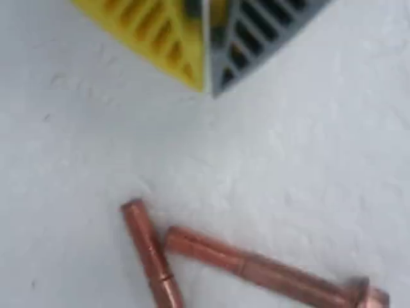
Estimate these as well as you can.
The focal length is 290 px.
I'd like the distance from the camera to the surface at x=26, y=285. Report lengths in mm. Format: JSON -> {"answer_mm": 160}
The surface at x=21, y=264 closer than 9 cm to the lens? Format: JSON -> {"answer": false}
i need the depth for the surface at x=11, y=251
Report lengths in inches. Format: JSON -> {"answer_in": 6.4}
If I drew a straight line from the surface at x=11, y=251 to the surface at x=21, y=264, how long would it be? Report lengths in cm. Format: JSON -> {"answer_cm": 1.0}
